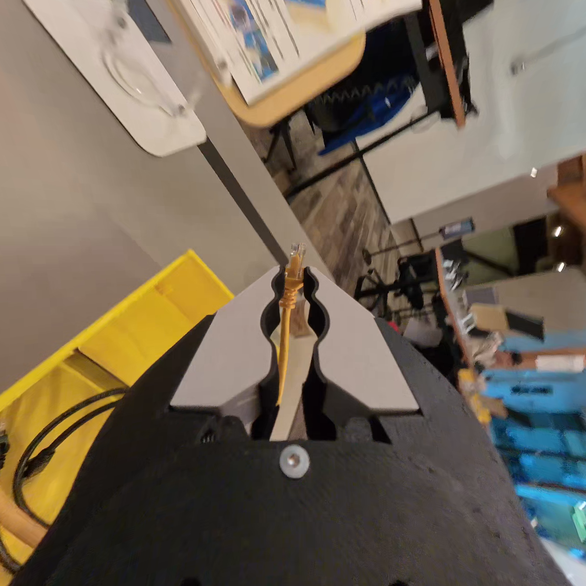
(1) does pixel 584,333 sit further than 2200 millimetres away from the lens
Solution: Yes.
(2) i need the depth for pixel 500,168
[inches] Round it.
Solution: ~144 inches.
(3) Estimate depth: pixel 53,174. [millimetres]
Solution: ~289 millimetres.
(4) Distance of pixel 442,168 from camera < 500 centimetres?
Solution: Yes.
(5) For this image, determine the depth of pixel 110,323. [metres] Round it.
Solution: ~0.30 metres.
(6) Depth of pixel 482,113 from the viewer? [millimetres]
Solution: ~3322 millimetres.
